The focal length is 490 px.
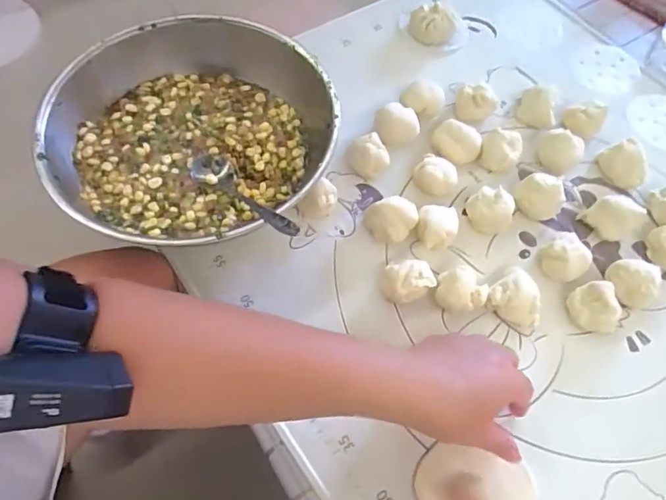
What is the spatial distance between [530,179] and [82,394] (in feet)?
1.412

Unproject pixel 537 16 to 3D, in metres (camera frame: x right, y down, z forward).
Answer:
(0.267, -0.304, 0.644)

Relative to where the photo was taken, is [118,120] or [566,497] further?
[118,120]

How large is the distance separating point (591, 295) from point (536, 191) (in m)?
0.112

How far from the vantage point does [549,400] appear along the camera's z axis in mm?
424

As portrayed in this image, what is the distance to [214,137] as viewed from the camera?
484 mm

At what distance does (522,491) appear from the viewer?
387 mm

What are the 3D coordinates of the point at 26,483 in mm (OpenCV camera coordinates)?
(-240, 183, 387)

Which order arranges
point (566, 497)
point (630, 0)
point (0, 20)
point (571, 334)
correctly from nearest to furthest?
1. point (566, 497)
2. point (571, 334)
3. point (630, 0)
4. point (0, 20)

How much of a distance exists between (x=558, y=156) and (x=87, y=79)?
1.604 feet

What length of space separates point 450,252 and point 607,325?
0.152m

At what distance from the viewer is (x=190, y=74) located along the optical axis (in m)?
0.546

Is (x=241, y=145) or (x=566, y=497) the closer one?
(x=566, y=497)

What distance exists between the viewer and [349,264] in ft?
1.572

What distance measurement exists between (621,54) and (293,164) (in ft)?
1.441

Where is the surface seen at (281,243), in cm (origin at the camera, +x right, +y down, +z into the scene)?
(-5.0, -0.6, 47.9)

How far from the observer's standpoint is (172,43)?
1.712 ft

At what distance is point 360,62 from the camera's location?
2.028 feet

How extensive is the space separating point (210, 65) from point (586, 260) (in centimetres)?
43.1

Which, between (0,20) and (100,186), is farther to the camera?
(0,20)

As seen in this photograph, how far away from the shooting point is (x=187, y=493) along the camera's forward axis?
0.796 metres

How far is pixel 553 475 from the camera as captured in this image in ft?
1.296

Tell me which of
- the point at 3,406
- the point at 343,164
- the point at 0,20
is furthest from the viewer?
the point at 0,20
